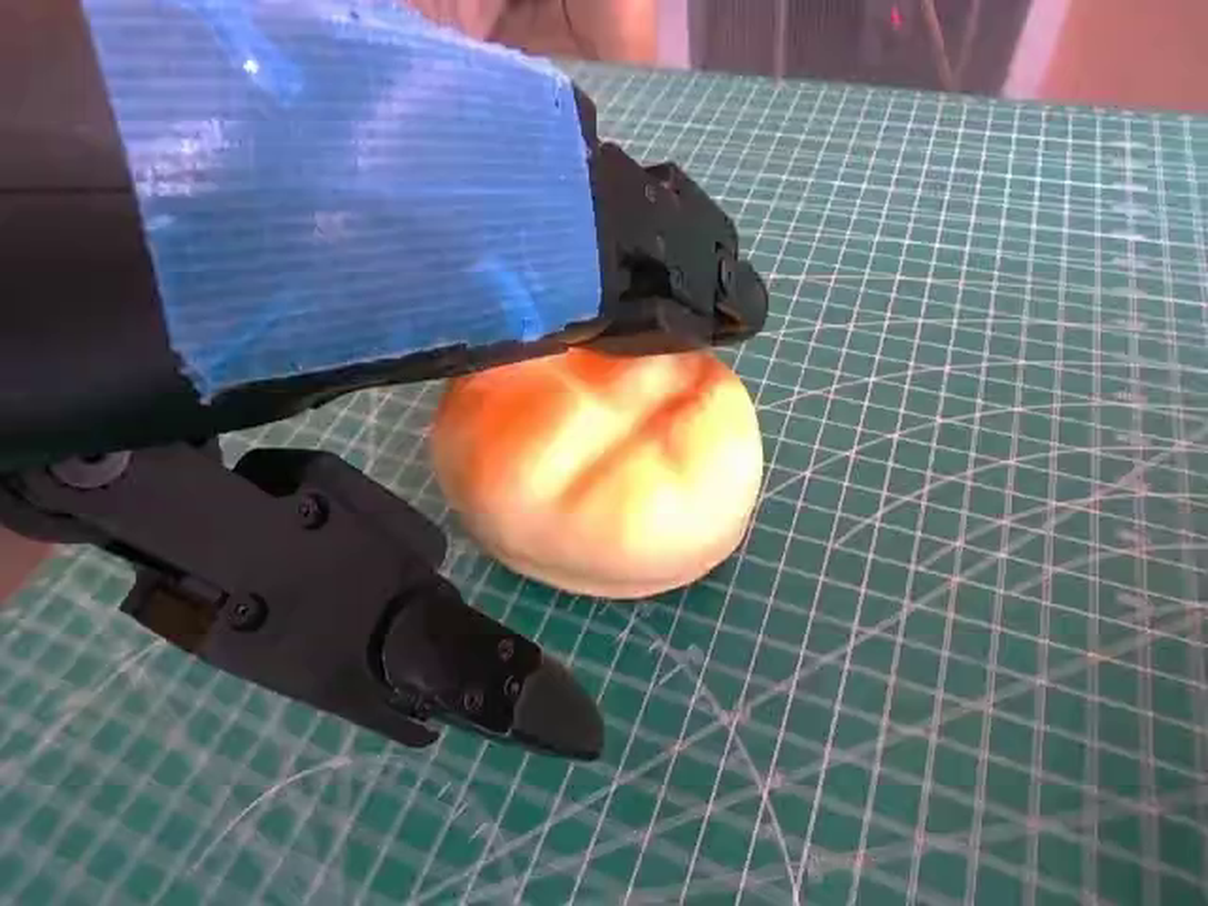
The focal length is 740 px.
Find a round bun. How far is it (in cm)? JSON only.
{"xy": [604, 472], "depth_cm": 15.3}
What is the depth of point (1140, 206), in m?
0.252
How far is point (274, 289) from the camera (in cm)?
6.0
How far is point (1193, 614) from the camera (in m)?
0.162
